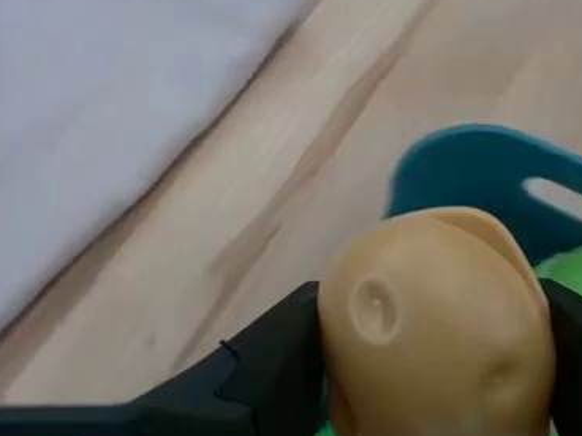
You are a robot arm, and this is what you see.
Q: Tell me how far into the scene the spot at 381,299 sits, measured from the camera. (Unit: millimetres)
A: 80 mm.
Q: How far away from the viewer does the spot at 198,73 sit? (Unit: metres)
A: 0.213 m.
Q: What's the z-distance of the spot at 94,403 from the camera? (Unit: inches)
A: 7.6 in.
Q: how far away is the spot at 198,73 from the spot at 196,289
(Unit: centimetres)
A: 8.6 cm.
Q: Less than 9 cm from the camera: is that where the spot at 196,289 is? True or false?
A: False.
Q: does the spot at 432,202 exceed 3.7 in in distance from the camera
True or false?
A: True.
